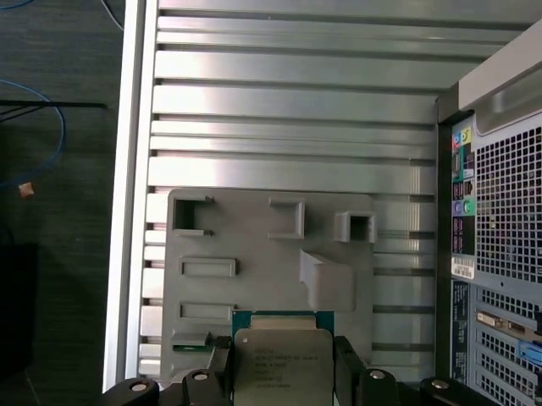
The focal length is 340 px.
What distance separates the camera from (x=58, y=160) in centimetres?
121.2

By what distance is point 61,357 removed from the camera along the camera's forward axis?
1162 millimetres

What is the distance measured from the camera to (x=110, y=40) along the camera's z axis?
123.5 centimetres

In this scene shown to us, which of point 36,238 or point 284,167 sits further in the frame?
point 36,238

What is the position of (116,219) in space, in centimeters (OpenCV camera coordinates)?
(-16.6, 1.3, 35.7)

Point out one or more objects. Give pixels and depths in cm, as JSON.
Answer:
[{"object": "cpu", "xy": [284, 363], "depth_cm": 13.8}, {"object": "grey moulded plastic holder plate", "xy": [254, 255], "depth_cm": 35.0}]

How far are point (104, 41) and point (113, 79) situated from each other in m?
0.153

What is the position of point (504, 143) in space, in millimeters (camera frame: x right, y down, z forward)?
(189, -52, 269)

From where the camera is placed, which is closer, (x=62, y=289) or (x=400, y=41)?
(x=400, y=41)

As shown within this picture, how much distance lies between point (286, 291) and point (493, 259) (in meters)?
0.189

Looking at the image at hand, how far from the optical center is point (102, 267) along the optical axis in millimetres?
1186

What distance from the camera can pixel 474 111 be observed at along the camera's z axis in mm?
310

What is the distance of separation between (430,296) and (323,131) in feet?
0.694

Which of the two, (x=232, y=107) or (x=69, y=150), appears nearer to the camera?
(x=232, y=107)

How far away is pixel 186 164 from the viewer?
36.1 centimetres

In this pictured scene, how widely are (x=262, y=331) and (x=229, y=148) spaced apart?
0.838 feet

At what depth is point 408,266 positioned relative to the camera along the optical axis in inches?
14.10

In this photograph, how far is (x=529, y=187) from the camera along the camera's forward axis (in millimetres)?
241
